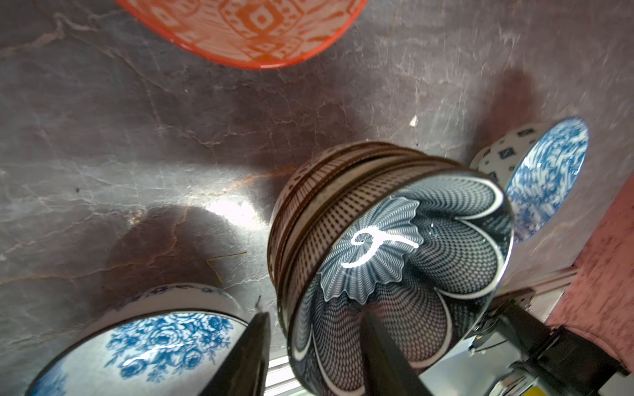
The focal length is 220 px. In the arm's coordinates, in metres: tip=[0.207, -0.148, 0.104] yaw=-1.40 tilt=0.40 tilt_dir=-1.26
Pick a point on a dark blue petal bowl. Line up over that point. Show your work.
Dark blue petal bowl: at (394, 246)
Spot straight below the gripper: (268, 218)
Error right in the image ≈ 0.066 m
Error up in the image ≈ 0.001 m
Image right, in the arm's axes = (cos(yaw), sin(yaw)) = (cos(-1.40), sin(-1.40)) = (0.170, -0.985)
Image up, in the arm's axes = (-sin(yaw), cos(yaw)) = (0.985, 0.170)
Move = error right * image right + error up * image up = 0.066 * (0.170, -0.985) + 0.001 * (0.985, 0.170) = (0.012, -0.065) m
Target = tip + move = (0.207, -0.148) + (0.012, -0.065) = (0.219, -0.213) m
Distance to move = sqrt(0.012^2 + (-0.065)^2) = 0.066 m
Lined up before moving (within 0.02 m)? 0.066 >= 0.02, so no
